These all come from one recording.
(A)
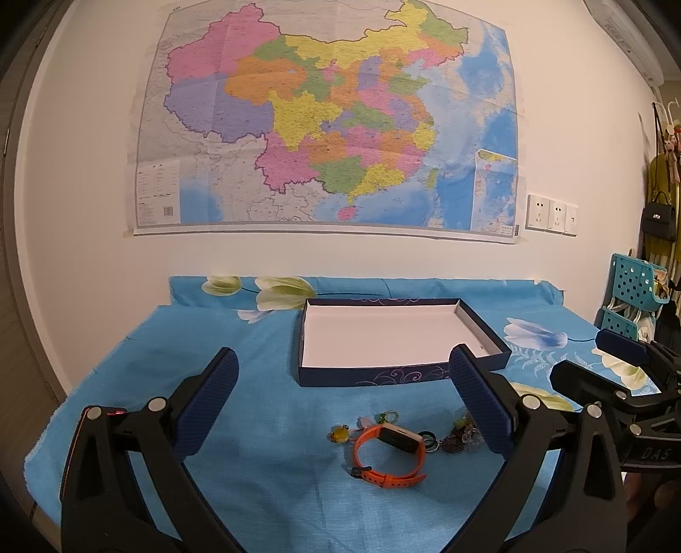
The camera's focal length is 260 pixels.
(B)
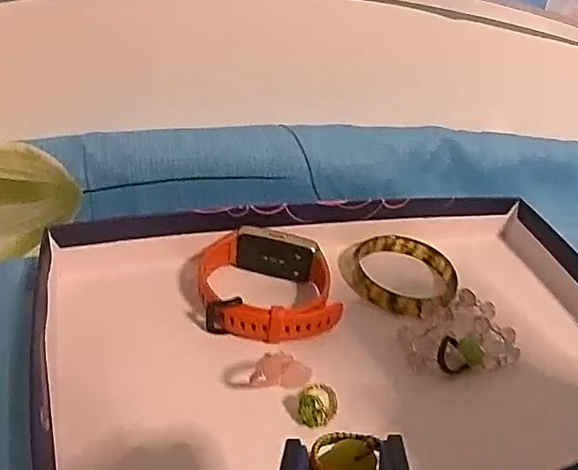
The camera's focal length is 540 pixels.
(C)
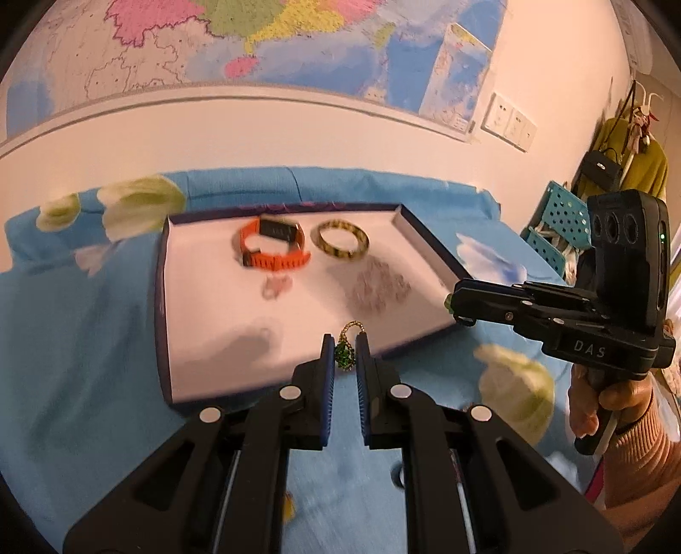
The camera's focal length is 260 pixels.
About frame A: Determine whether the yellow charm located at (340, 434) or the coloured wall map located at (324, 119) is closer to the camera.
The yellow charm.
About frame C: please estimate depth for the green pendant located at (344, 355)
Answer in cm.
Approximately 12.4 cm.
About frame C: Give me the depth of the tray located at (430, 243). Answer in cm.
Approximately 31.6 cm.
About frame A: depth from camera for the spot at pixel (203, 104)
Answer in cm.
Approximately 40.4 cm.
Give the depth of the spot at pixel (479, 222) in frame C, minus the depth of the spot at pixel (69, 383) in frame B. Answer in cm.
27.4 cm.
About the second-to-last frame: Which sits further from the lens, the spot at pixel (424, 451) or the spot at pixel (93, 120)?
The spot at pixel (93, 120).
